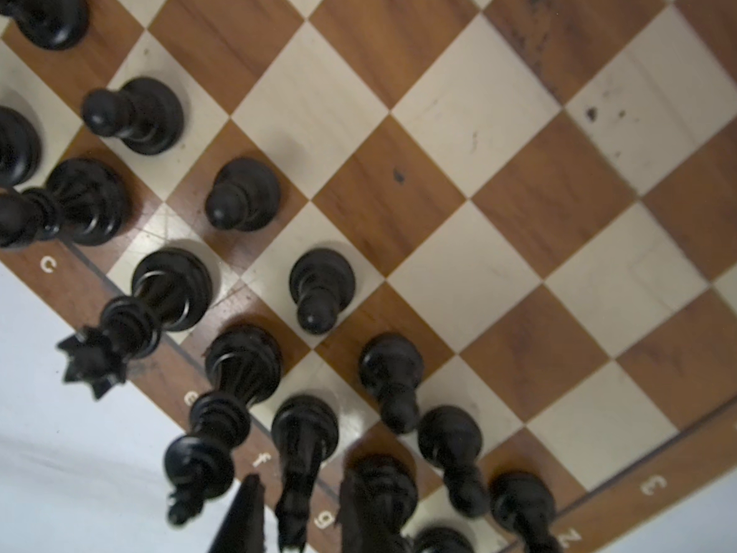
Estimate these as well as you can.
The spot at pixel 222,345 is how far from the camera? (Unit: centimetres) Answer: Around 9.8 centimetres.
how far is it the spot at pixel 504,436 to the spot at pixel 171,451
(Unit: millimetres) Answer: 84 millimetres
